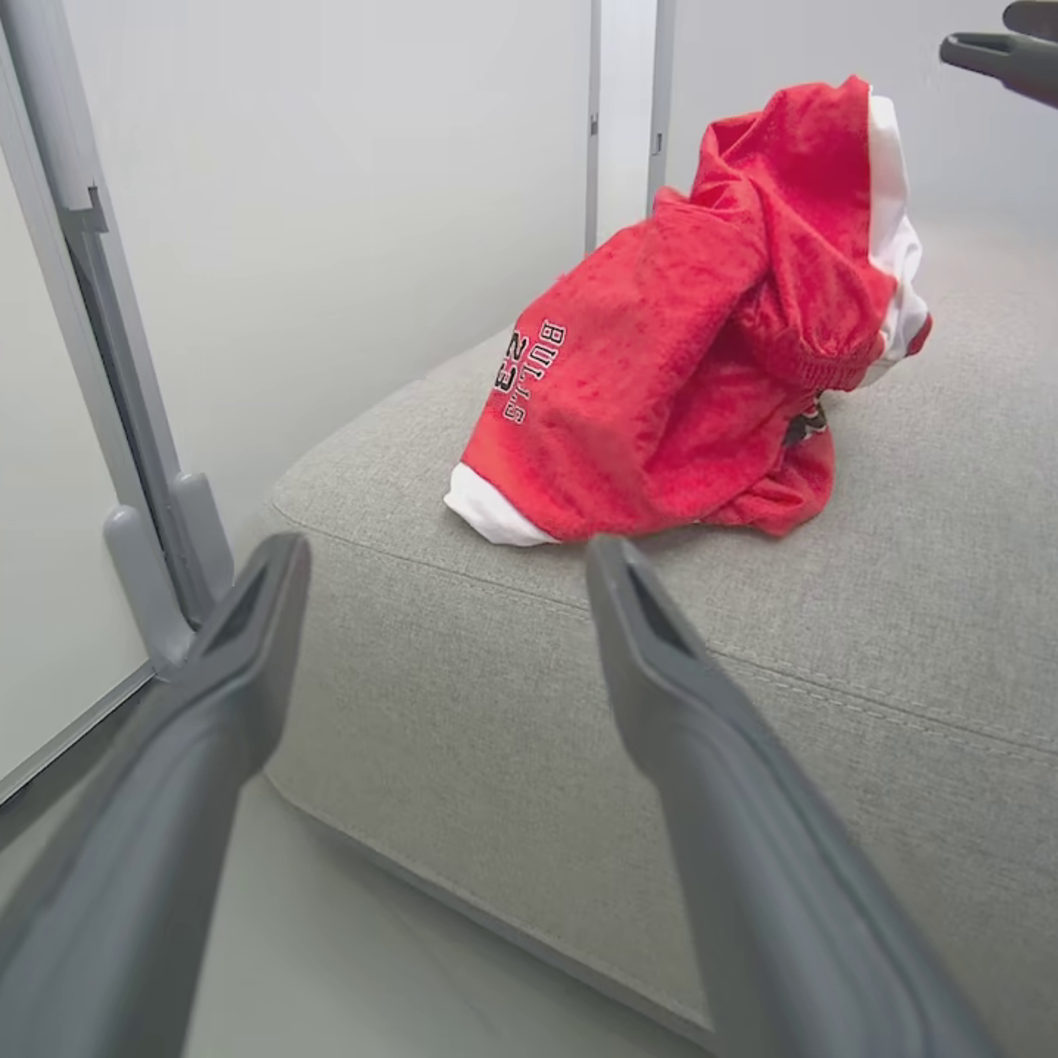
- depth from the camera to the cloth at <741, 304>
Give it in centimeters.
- 31.6 cm
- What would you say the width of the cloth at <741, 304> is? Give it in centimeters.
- 15.9 cm
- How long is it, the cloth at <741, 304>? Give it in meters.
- 0.237 m
